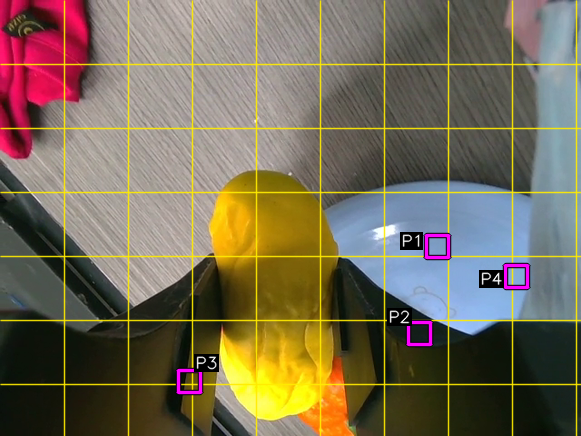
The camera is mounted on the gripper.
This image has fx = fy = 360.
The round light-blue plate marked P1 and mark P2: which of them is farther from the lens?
round light-blue plate marked P1
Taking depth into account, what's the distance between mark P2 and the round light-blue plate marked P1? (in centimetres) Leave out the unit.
13.9
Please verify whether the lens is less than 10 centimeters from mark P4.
no
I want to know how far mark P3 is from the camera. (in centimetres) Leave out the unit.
8.0
